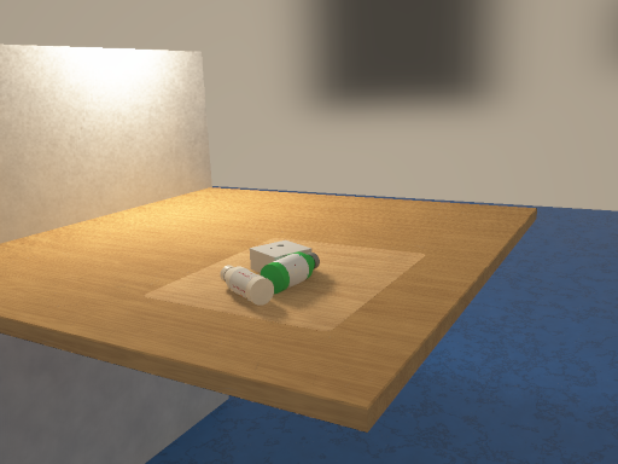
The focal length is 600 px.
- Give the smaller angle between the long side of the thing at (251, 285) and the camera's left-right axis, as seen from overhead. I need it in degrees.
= 56
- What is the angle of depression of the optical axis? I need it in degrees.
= 14
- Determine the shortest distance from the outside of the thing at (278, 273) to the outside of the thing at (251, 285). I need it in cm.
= 0.7
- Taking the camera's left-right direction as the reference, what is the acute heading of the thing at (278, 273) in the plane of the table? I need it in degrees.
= 55
